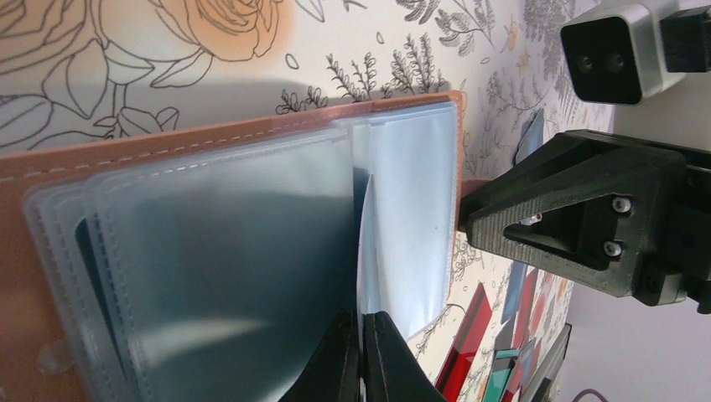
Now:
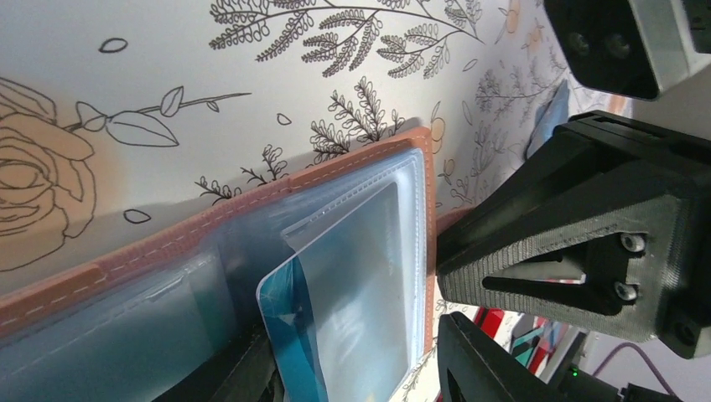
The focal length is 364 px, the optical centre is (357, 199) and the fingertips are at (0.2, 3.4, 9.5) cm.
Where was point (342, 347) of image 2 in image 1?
[393, 249]
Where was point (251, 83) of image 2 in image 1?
[367, 1]
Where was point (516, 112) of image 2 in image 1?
[510, 118]
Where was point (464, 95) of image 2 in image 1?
[480, 83]
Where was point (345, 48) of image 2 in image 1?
[418, 6]
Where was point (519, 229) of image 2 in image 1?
[534, 191]
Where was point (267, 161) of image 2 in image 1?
[366, 64]
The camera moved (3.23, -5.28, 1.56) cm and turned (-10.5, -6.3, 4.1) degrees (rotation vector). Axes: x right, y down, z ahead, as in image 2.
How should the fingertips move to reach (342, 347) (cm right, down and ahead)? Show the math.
In image 1: (393, 249)
Lens distortion: small
Corrected for the turn = (393, 249) rotated by (10.5, 6.3, -4.1) degrees = (435, 178)
Parallax in y = 178 - 347 = -169 px
Pixels from centre = 178 - 199 = -21 px
Depth = (focal length * move down - pixels from centre * move ahead) / parallax = (364 * (-5.28) - (-21) * 1.56) / (-169) = (-1921.92 - (-32.76)) / (-169) = -1889.16 / (-169) = 11.2 cm
Right of the camera = (x - centre x) * depth / focal length = (342 - 357) * 11.2 / 364 = -0.5 cm
Down from the camera = (y - centre y) * depth / focal length = (347 - 199) * 11.2 / 364 = 4.6 cm
Offset = (right, down, depth) - fingertips = (-0.5, 4.6, 11.2) - (0.2, 3.4, 9.5) = (-0.7, 1.2, 1.7) cm
If I closed now, would that point be between the fingertips? maybe
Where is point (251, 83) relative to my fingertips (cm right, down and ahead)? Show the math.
In image 1: (367, 1)
Lens distortion: small
Corrected for the turn = (367, 1) rotated by (10.5, 6.3, -4.1) degrees = (393, -100)
Parallax in y = -100 - 83 = -183 px
Pixels from centre = -100 - 199 = -299 px
Depth = (focal length * move down - pixels from centre * move ahead) / parallax = (364 * (-5.28) - (-299) * 1.56) / (-183) = (-1921.92 - (-466.44)) / (-183) = -1455.48 / (-183) = 8.0 cm
Right of the camera = (x - centre x) * depth / focal length = (251 - 357) * 8.0 / 364 = -2.3 cm
Down from the camera = (y - centre y) * depth / focal length = (83 - 199) * 8.0 / 364 = -2.5 cm
Offset = (right, down, depth) - fingertips = (-2.3, -2.5, 8.0) - (0.2, 3.4, 9.5) = (-2.5, -5.9, -1.5) cm
If I closed now, would that point be between the fingertips? no
